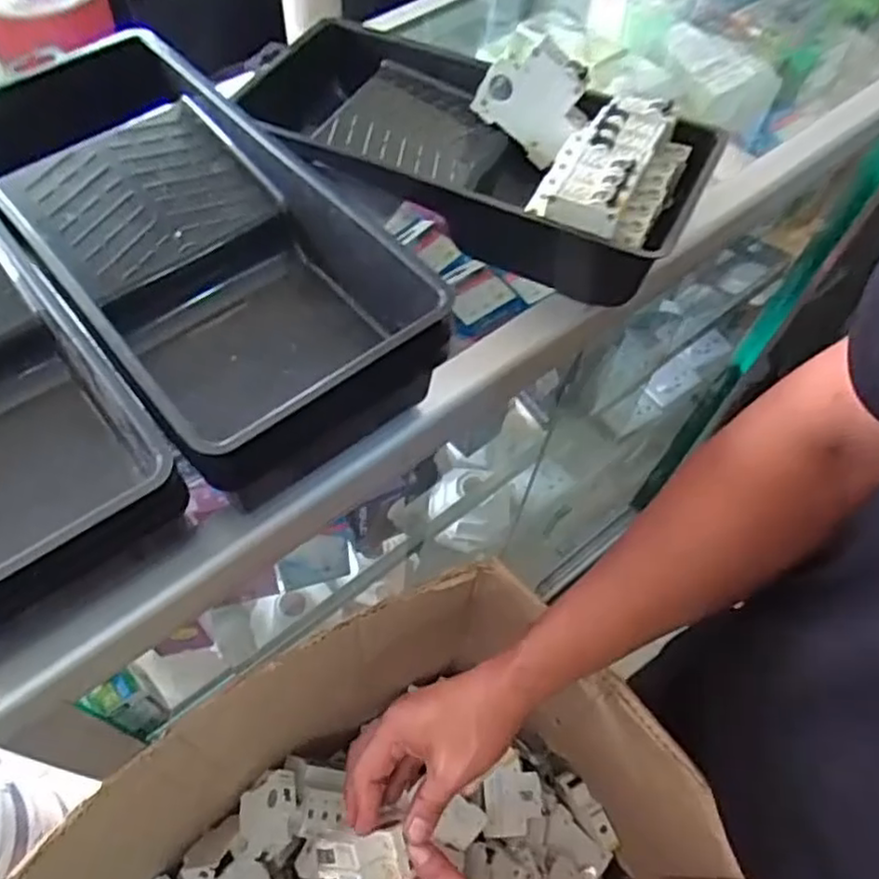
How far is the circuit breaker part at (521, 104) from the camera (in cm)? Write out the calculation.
Opposite edges: (499, 59), (579, 129)
Physical size ~ 7.8 cm
Size in the image = sqrt((579 - 499)**2 + (129 - 59)**2) = 106 px
Focal length ~ 670 px
Distance = focal length * physical size / size in the image = 670 * 7.8 / 106 = 49.3 cm
